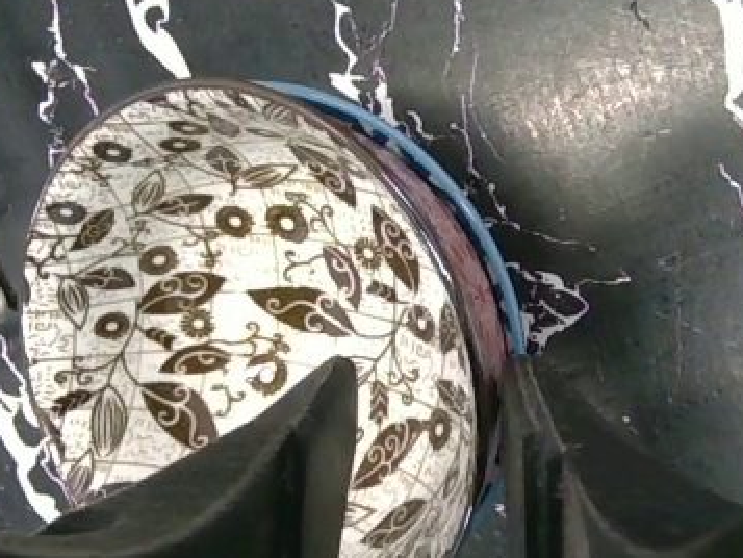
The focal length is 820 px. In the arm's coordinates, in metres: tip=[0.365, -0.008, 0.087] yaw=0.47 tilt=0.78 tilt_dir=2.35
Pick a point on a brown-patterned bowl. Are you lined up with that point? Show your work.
Brown-patterned bowl: pixel (225, 240)
Spot straight below the gripper: (514, 303)
Gap right in the image: about -0.064 m
Gap up in the image: about 0.018 m
Image right, in the arm's axes = (cos(yaw), sin(yaw)) = (cos(0.47), sin(0.47)) = (0.892, 0.453)
Image up, in the arm's axes = (-sin(yaw), cos(yaw)) = (-0.453, 0.892)
Move = gap right * image right + gap up * image up = -0.064 * (0.892, 0.453) + 0.018 * (-0.453, 0.892) = (-0.065, -0.013) m
New position = tip + move = (0.365, -0.008) + (-0.065, -0.013) = (0.300, -0.021) m
Distance to move = sqrt((-0.065)^2 + (-0.013)^2) = 0.066 m
Lined up (within 0.02 m)? 0.066 >= 0.02, so no
